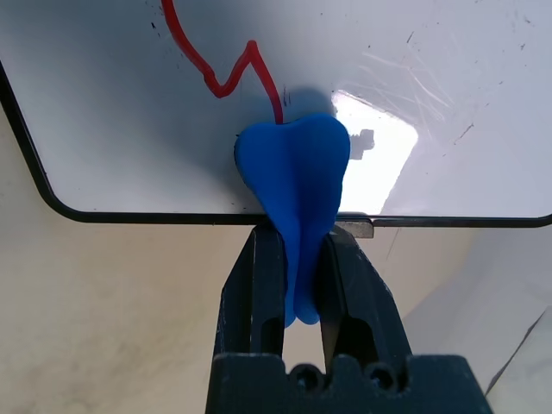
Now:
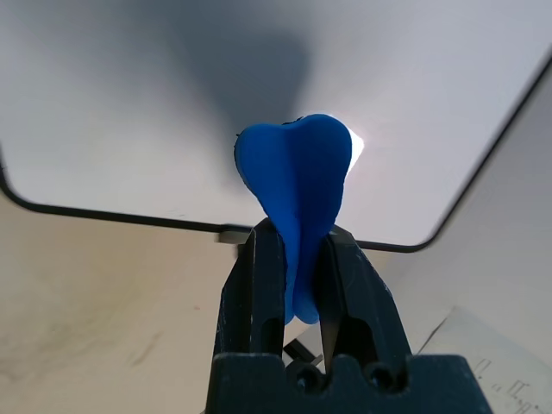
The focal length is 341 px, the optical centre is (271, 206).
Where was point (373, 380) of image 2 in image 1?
on the gripper
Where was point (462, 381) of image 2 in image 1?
on the gripper
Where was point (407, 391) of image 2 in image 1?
on the gripper
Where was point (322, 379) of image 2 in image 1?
on the gripper
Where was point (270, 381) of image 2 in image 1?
on the gripper
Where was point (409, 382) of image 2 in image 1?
on the gripper
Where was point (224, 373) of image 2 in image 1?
on the gripper
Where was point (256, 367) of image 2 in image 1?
on the gripper
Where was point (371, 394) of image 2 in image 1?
on the gripper
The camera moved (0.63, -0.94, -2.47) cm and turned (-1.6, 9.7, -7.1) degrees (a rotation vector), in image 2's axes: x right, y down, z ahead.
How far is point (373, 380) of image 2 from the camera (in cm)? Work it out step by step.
Same point in image 1: it moves with the camera, so can't triangulate
Estimated depth ≈ 6.4 cm
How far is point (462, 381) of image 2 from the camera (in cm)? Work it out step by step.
Same point in image 1: it moves with the camera, so can't triangulate
Estimated depth ≈ 6.1 cm
